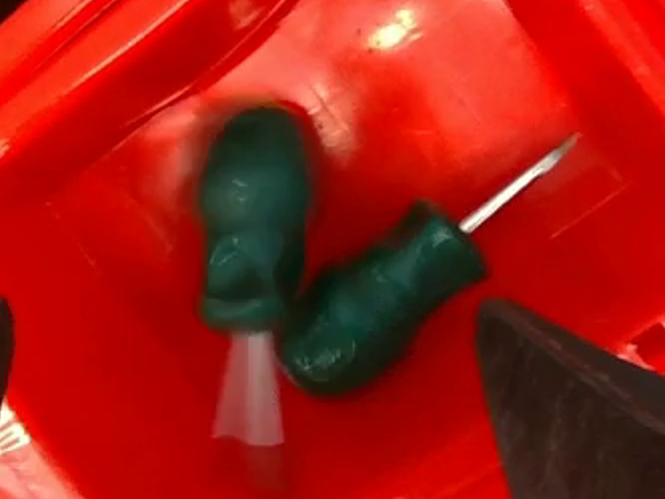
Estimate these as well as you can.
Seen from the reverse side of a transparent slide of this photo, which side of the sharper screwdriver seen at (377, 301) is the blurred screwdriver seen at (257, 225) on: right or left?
right
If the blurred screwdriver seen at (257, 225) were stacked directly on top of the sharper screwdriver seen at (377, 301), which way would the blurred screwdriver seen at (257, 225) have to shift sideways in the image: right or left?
right
